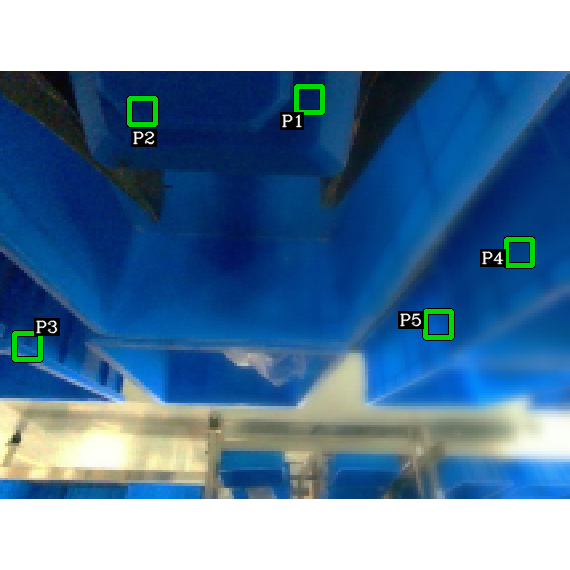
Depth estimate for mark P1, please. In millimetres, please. Estimated at 57 mm.
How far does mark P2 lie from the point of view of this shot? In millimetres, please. 63 mm, roughly.
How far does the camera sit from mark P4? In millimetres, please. About 370 mm.
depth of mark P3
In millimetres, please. That's 474 mm.
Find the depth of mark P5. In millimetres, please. Around 573 mm.
